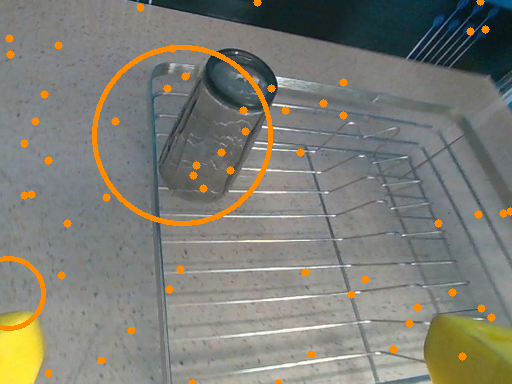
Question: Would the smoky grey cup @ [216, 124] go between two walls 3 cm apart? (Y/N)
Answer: N.

